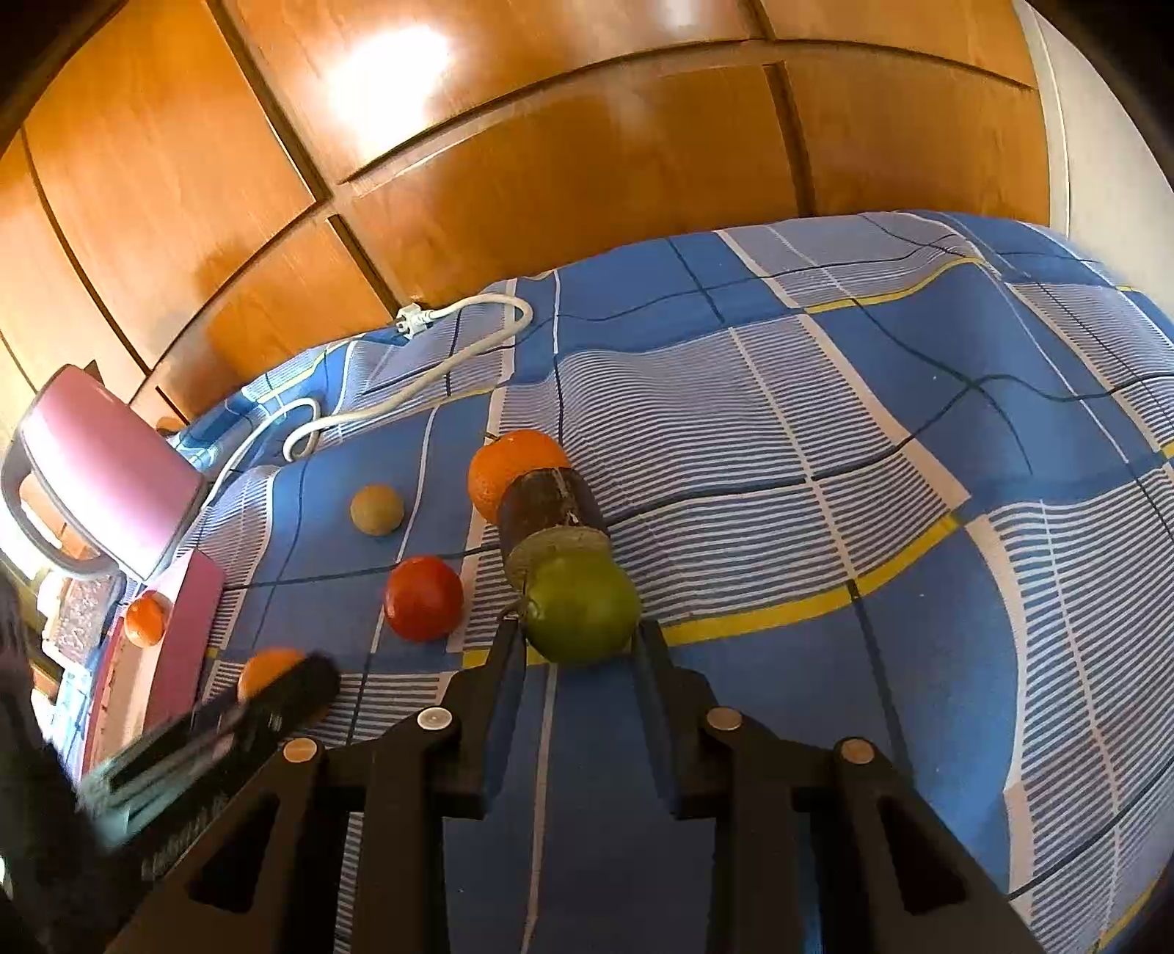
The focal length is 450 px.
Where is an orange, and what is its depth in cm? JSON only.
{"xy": [519, 452], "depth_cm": 15.6}
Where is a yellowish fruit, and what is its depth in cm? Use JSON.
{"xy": [376, 508], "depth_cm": 19.7}
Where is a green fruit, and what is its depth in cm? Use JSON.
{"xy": [580, 610], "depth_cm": 11.1}
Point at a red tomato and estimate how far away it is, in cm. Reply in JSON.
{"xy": [422, 597], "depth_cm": 14.5}
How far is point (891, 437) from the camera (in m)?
0.137
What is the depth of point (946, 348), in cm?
14.2
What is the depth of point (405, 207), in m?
0.300
